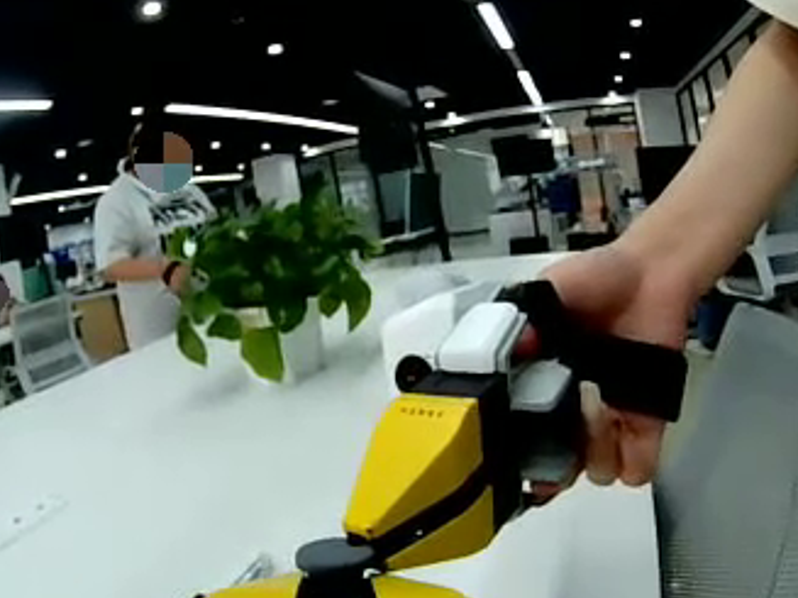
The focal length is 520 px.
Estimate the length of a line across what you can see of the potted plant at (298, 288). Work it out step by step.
Physical size: about 29.8 cm
Endpoints: (180, 299), (368, 283)
Size in the image = sqrt((368 - 180)^2 + (299 - 283)^2) = 189 px
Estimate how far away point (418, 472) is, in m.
0.12
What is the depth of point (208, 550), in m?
0.41
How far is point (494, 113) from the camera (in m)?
5.37
